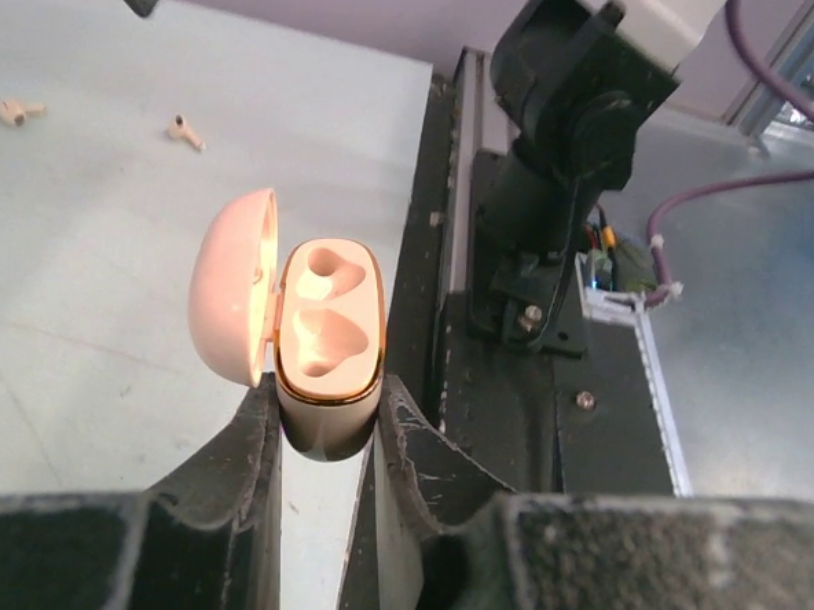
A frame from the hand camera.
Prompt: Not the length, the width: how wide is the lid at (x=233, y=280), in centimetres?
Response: 1.7 centimetres

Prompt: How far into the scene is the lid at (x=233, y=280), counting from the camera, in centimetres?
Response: 11.1 centimetres, roughly.

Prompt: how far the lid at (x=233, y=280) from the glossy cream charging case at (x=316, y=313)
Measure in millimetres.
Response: Somewhere around 20 millimetres.

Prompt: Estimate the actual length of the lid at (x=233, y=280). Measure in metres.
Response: I make the lid at (x=233, y=280) about 0.038 metres.

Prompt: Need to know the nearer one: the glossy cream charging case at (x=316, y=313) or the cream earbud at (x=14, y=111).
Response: The glossy cream charging case is in front.

